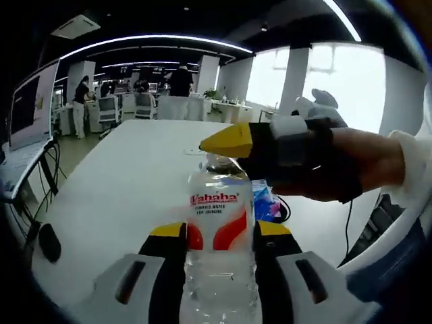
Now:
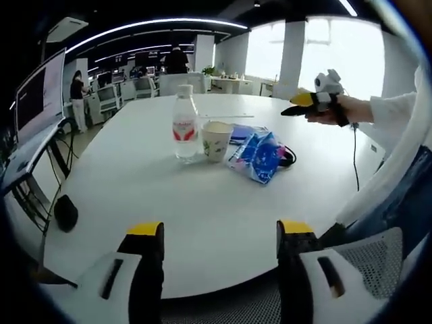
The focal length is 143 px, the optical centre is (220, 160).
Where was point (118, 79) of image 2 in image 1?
[121, 90]
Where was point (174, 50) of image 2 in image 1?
[179, 68]
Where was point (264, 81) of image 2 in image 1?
[264, 108]
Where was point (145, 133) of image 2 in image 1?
[132, 167]
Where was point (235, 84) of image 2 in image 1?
[235, 109]
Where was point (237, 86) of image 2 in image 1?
[237, 111]
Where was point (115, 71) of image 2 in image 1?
[120, 80]
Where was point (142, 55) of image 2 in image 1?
[146, 69]
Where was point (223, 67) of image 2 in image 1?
[224, 91]
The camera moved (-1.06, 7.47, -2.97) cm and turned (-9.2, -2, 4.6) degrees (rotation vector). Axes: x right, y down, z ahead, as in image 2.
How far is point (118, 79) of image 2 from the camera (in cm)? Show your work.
Match in image 1: (121, 90)
Lens distortion: too large to triangulate
Estimated depth: about 230.9 cm
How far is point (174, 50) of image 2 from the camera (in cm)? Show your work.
Match in image 1: (179, 68)
Lens distortion: too large to triangulate
Estimated depth: about 202.5 cm
